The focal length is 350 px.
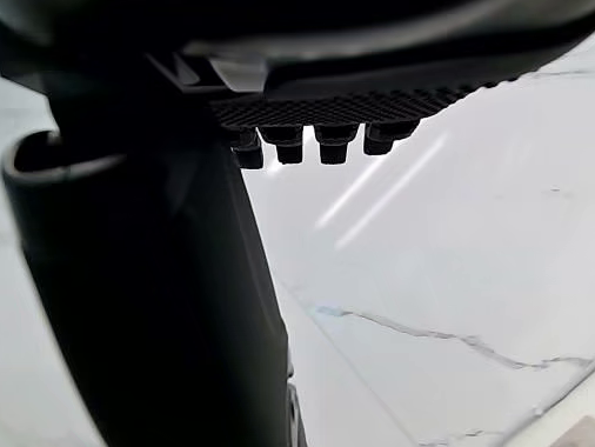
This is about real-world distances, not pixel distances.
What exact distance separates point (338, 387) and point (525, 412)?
0.824 feet

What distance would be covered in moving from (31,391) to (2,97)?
0.701m

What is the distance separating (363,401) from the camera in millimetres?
526

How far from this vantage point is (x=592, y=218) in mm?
492

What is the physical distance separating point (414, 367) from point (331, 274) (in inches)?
7.34

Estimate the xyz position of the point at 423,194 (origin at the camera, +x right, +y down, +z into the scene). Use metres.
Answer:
(0.207, -0.047, 0.577)

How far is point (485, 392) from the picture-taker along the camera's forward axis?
0.481 metres

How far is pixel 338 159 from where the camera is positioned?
0.546 feet

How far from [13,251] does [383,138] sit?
0.892 meters

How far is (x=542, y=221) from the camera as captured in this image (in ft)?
1.676

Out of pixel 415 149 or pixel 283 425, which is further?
pixel 415 149

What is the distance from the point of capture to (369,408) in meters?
0.522

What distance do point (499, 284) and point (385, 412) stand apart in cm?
24.9

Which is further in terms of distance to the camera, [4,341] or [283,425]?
[4,341]

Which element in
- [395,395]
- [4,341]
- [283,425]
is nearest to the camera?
[283,425]

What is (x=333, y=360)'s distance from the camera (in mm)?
556

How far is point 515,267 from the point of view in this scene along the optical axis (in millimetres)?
507

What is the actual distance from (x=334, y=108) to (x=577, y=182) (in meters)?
0.591

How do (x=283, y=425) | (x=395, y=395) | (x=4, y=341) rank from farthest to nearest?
(x=4, y=341)
(x=395, y=395)
(x=283, y=425)

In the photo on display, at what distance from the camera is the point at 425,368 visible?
512mm

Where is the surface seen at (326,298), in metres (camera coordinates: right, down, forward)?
(0.048, 0.124, 0.585)

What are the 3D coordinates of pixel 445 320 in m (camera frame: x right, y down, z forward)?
(0.218, 0.143, 0.519)
